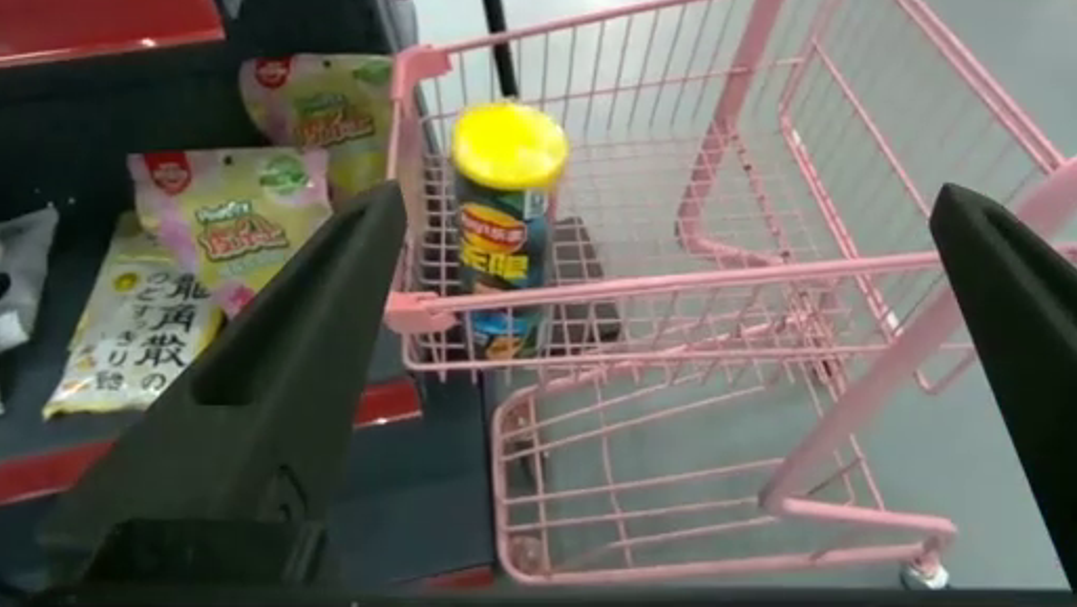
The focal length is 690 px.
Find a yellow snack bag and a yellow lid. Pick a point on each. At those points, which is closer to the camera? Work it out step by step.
Yellow snack bag: at (229, 204), depth ≈ 58.4 cm
Yellow lid: at (511, 143), depth ≈ 39.9 cm
Compare the depths: 39.9 < 58.4
Closer: yellow lid
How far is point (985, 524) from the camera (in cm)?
105.2
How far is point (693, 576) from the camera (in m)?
0.936
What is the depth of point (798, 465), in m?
0.643
